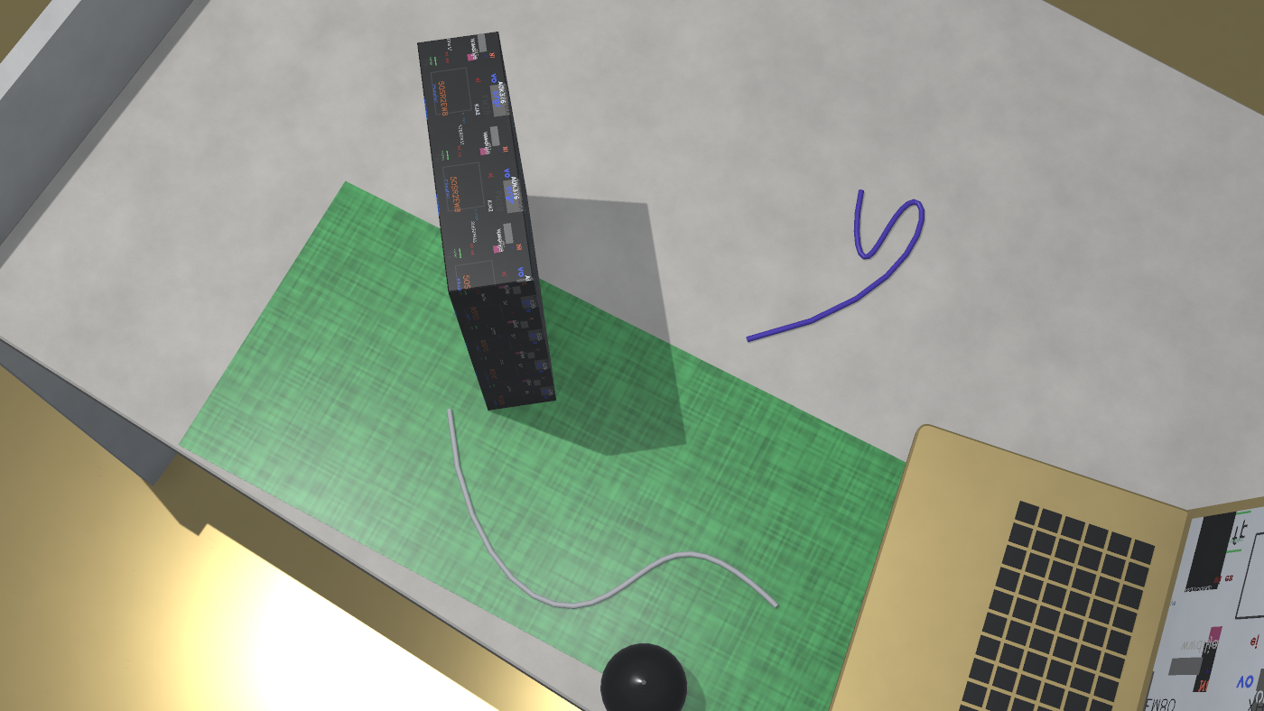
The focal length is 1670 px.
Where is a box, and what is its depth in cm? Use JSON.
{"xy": [486, 218], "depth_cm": 111.7}
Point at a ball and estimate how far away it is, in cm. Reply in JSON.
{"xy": [644, 680], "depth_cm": 124.3}
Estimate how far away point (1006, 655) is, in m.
1.301
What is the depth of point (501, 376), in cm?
129.4
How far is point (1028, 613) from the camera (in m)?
1.311
